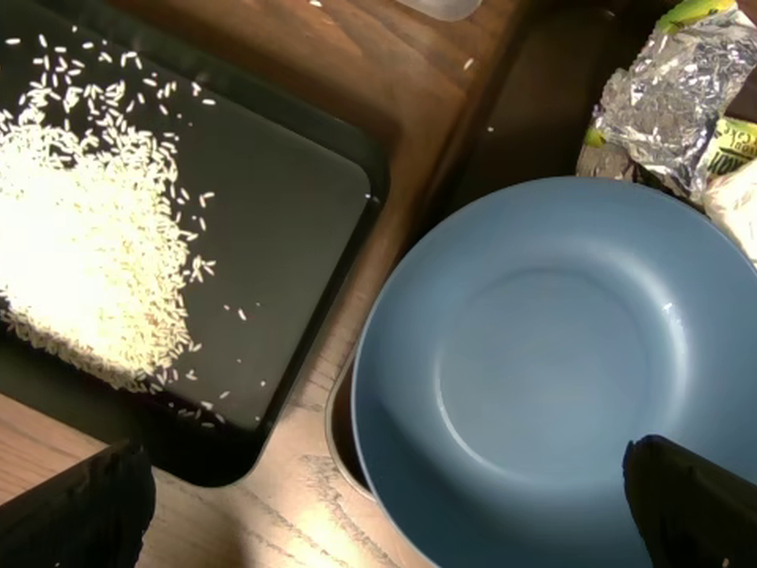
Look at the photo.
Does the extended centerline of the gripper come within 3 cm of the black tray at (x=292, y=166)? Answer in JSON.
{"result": false}
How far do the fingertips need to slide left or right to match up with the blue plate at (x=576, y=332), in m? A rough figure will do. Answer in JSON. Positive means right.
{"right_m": 0.10}
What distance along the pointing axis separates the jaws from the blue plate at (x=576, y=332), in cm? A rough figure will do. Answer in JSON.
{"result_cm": 17}
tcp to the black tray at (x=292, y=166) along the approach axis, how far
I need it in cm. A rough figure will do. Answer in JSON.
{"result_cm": 20}
